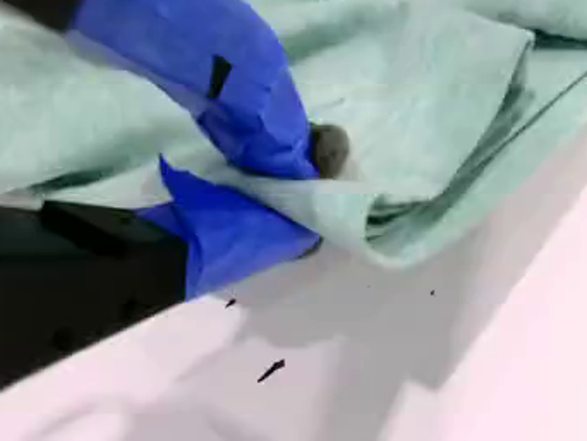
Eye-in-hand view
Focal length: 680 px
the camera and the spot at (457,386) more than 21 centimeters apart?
no
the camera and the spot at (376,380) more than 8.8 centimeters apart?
yes
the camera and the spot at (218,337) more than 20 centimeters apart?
no
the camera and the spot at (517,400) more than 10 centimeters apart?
yes
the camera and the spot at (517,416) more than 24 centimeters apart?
no
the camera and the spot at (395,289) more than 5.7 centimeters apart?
yes
